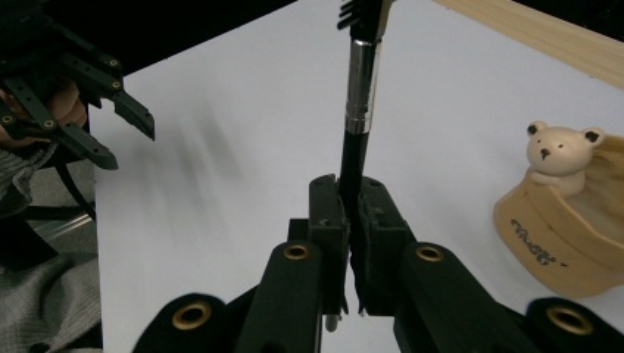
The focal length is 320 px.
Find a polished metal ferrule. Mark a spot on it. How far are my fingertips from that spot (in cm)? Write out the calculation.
Where the fingertips would meet: at (336, 195), depth: about 11.2 cm
Polished metal ferrule: at (365, 50), depth: about 6.9 cm
Forward = object depth - fingertip depth = 6.9 - 11.2 = -4.3 cm
Right of the fingertips: about 0.3 cm
Down from the fingertips: about -3.4 cm
Total distance = sqrt(forward^2 + right^2 + down^2) = sqrt((-4.3)^2 + 0.3^2 + (-3.4)^2) = 5.5 cm
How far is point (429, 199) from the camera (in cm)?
26.7
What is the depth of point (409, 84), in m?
0.356
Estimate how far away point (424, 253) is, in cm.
7.1
